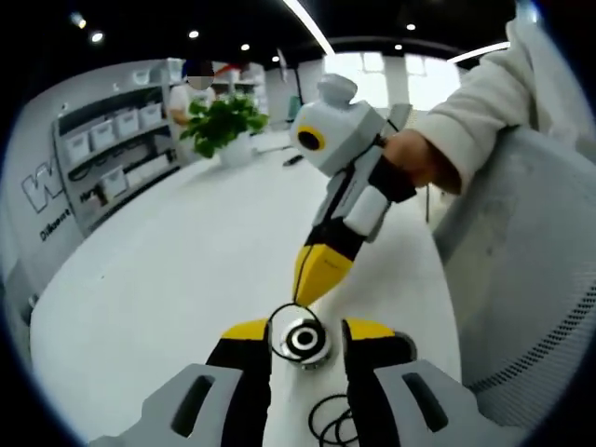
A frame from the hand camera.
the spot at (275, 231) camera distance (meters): 0.306
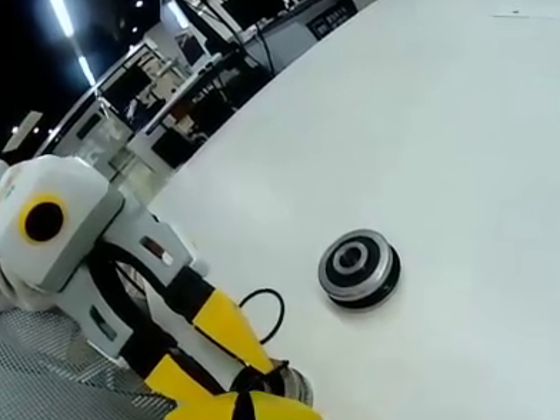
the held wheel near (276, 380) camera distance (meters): 0.128
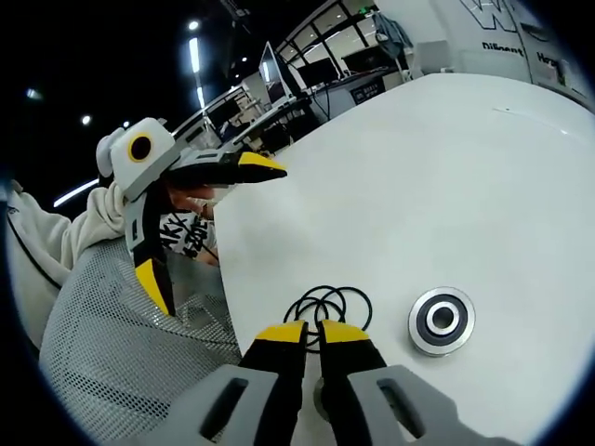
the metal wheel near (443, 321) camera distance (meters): 0.081
